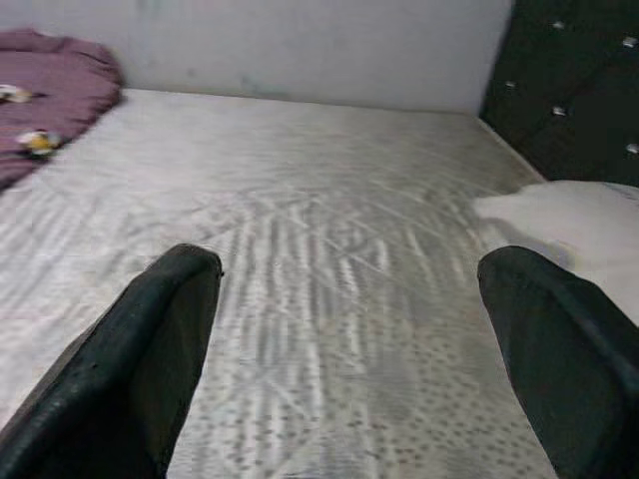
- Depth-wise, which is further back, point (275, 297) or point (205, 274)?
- point (275, 297)
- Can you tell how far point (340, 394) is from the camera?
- 497 mm
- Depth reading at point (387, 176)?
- 993 mm
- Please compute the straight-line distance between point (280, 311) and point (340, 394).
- 155 mm
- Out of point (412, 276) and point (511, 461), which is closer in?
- point (511, 461)
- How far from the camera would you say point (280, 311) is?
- 599 mm
